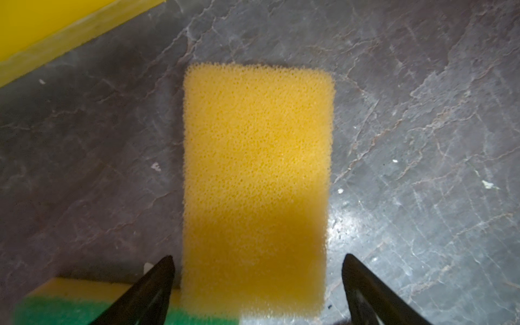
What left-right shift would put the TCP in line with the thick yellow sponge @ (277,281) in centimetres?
0.9 cm to the right
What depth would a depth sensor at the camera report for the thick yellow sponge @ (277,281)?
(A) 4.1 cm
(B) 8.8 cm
(B) 8.8 cm
